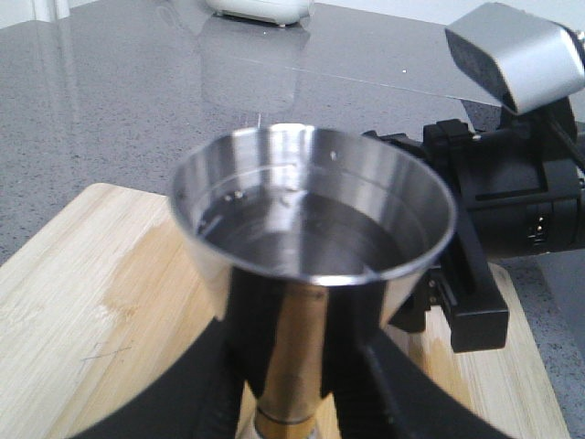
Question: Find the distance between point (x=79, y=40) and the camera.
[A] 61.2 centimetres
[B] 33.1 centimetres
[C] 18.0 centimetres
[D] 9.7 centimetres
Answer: [A] 61.2 centimetres

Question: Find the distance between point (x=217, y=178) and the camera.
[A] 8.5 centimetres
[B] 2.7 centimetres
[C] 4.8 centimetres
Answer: [A] 8.5 centimetres

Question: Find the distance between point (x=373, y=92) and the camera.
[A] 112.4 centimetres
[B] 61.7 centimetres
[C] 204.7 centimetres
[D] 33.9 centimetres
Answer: [B] 61.7 centimetres

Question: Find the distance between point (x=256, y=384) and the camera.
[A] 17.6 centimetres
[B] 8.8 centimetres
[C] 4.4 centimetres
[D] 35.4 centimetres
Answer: [B] 8.8 centimetres

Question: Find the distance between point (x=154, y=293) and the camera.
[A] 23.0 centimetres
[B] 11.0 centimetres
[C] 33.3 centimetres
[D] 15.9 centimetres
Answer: [A] 23.0 centimetres

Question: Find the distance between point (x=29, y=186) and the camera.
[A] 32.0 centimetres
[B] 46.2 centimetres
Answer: [A] 32.0 centimetres

